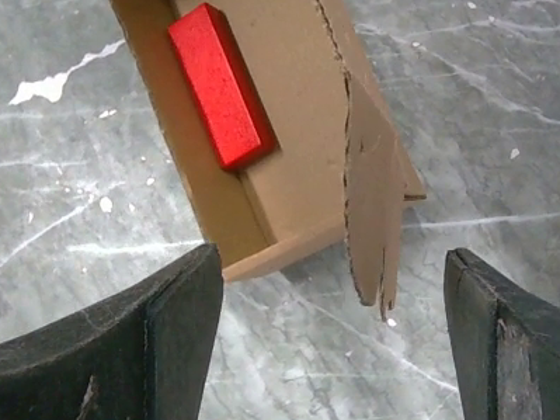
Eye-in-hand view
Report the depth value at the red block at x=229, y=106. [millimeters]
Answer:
290 mm or so.
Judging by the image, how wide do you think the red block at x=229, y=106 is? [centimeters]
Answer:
Looks like 3.0 cm.
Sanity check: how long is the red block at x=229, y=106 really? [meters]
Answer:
Approximately 0.088 m.
